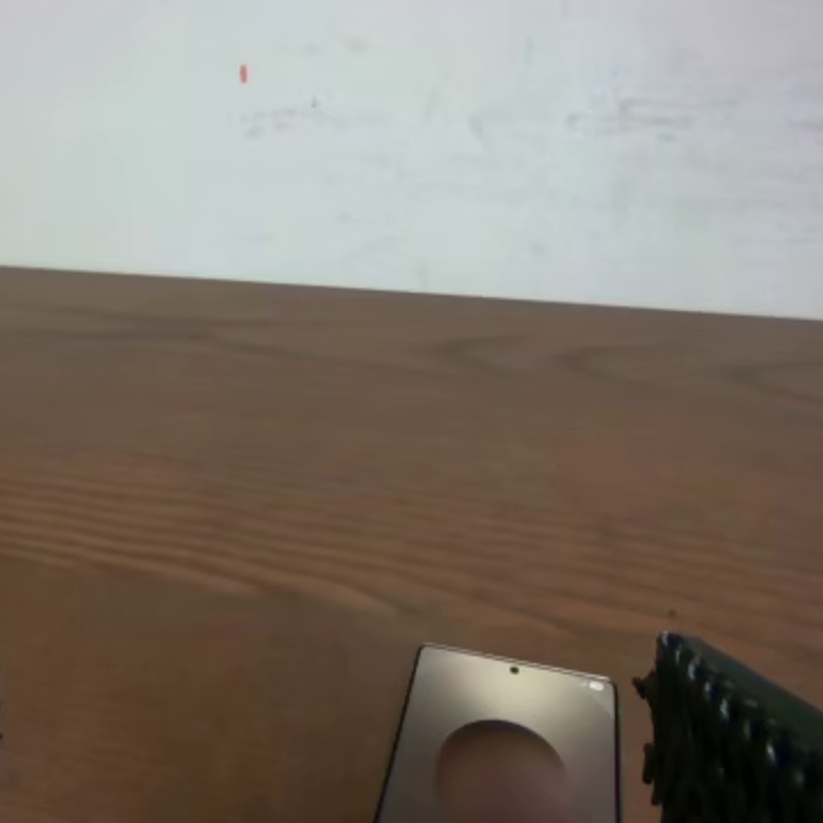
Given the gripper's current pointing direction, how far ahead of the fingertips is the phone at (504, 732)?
~4.8 in
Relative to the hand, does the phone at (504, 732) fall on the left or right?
Right
